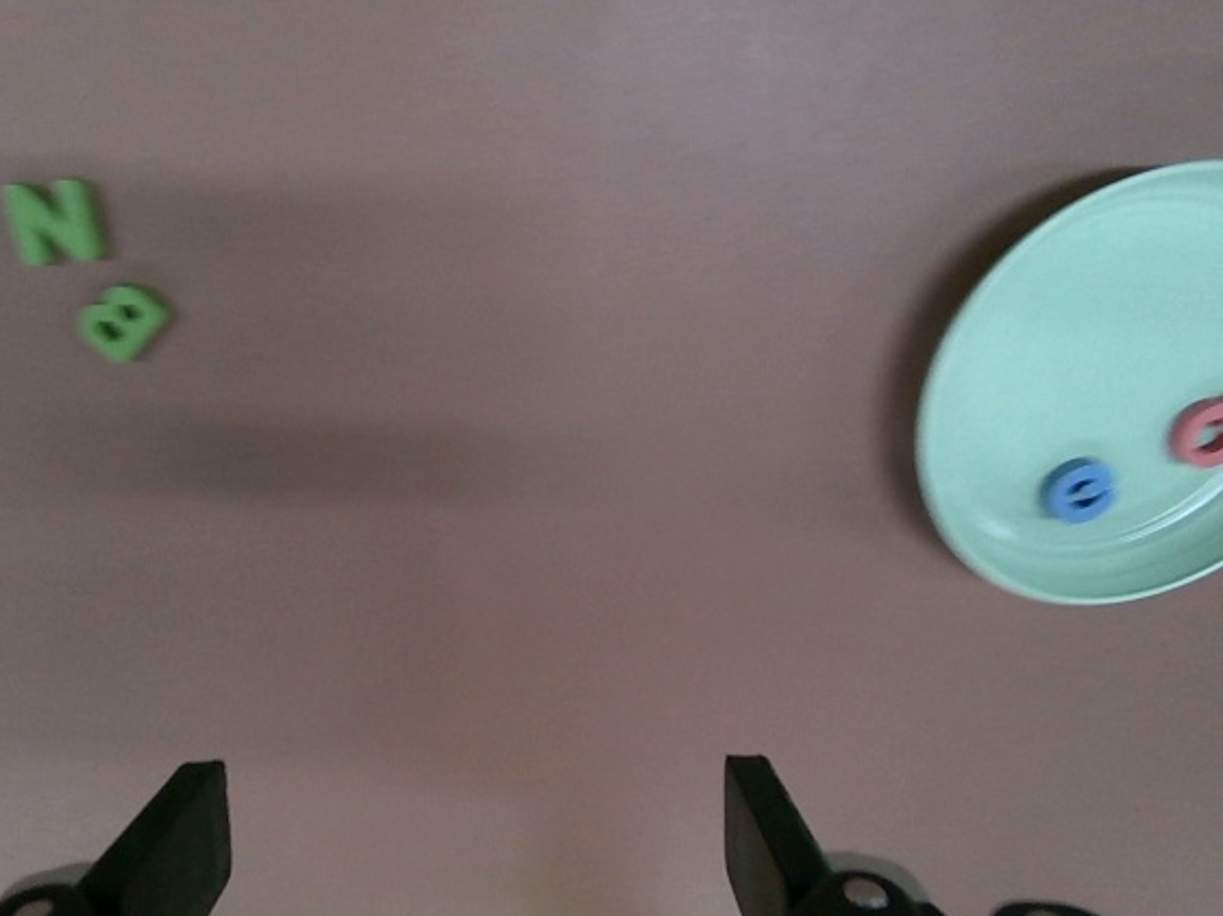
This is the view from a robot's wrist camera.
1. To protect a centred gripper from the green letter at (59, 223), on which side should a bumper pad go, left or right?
left
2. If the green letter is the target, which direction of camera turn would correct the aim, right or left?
left
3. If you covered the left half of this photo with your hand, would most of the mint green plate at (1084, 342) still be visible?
yes
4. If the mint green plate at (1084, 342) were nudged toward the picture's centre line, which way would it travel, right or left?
left
